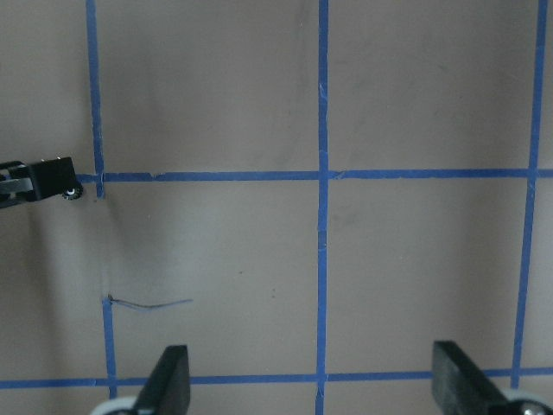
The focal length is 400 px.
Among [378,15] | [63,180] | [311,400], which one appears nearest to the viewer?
[63,180]

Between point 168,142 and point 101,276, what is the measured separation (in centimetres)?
17.2

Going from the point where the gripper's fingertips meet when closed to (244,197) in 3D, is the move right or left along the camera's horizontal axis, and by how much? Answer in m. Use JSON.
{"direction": "left", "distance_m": 0.049}

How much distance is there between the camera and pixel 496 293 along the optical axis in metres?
0.476

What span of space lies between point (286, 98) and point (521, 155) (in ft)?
0.897

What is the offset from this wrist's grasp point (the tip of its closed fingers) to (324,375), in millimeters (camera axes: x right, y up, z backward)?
(44, -144, -323)

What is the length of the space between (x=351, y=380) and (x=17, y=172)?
41.3 cm

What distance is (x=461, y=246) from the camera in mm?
467

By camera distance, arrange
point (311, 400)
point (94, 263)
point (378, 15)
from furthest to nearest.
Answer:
point (311, 400) → point (94, 263) → point (378, 15)

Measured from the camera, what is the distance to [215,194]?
0.449 meters

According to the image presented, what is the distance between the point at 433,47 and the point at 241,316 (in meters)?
0.369

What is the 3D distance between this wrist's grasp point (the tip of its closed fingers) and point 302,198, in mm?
301

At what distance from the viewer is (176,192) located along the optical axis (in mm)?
447

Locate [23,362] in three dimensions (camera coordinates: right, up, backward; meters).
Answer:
(-0.299, -0.182, -0.469)

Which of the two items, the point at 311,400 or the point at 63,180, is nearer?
the point at 63,180

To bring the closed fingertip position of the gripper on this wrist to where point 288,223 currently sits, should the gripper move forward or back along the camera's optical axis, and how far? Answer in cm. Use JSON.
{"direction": "forward", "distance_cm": 29.6}

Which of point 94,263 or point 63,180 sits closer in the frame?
point 63,180

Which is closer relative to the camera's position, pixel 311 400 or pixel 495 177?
pixel 495 177

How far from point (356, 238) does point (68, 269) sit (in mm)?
329

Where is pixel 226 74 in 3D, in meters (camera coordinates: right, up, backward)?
(-0.055, 0.143, -0.432)

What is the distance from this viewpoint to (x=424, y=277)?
1.543ft

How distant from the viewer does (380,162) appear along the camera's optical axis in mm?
450

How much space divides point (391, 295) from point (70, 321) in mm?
375

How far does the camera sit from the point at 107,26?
421mm

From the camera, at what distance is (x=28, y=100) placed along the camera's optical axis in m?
0.429

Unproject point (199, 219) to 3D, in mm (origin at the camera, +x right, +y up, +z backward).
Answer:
(-89, -13, -452)

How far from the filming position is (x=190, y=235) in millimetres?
455
